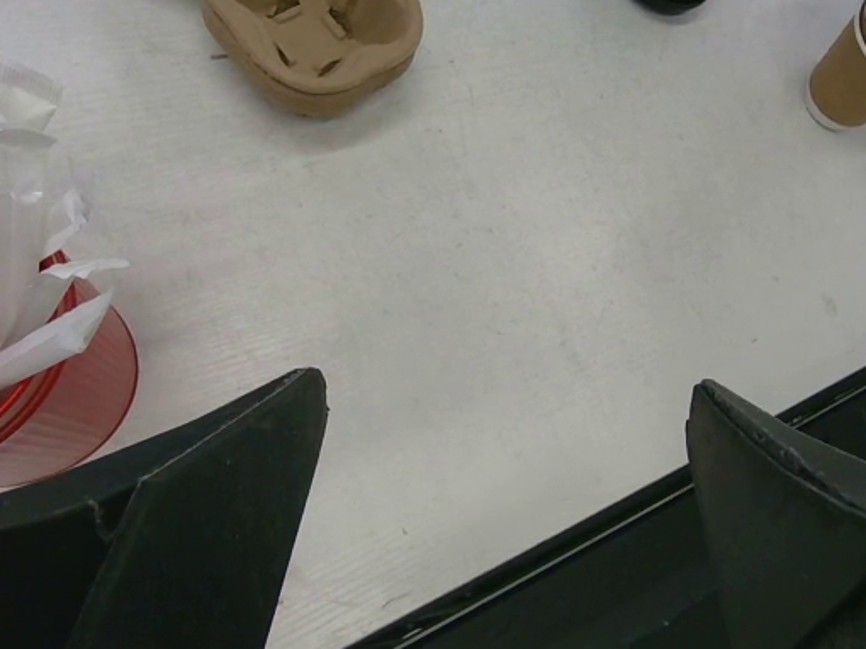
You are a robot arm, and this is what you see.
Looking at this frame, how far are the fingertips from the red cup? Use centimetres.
19.0 cm
